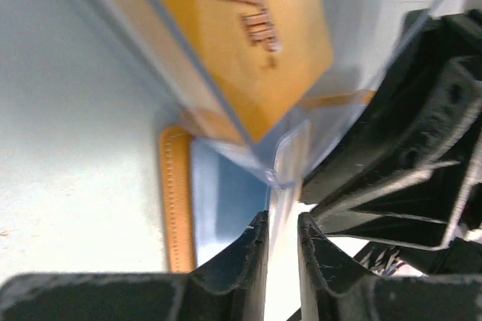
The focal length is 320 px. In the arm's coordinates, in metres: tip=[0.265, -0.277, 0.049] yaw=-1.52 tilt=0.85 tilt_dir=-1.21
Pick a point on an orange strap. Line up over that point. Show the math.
Orange strap: at (175, 140)
Where the gripper would land: (228, 183)
Gap right in the image ≈ -0.023 m
Gap up in the image ≈ 0.036 m
Image right, in the arm's axes = (cos(yaw), sin(yaw)) = (cos(-1.52), sin(-1.52)) = (0.051, -0.999)
Image up, in the arm's axes = (-sin(yaw), cos(yaw)) = (0.999, 0.051)
Move = gap right × image right + gap up × image up = -0.023 × (0.051, -0.999) + 0.036 × (0.999, 0.051) = (0.035, 0.025) m
New position = tip + move = (0.265, -0.277) + (0.035, 0.025) = (0.300, -0.252) m
Distance to move = √(0.035² + 0.025²) = 0.043 m
Already lined up (within 0.02 m)? 0.043 ≥ 0.02, so no
